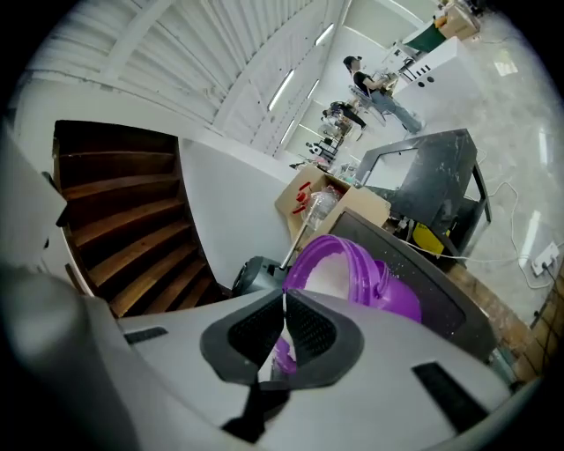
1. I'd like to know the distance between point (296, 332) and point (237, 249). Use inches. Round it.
63 inches
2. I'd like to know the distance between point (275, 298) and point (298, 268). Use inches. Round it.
5 inches
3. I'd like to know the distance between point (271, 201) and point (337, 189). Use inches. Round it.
27 inches
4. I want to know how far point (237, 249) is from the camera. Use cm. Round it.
156 centimetres
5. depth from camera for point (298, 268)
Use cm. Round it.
22 centimetres
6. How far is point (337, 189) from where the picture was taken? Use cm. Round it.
101 centimetres
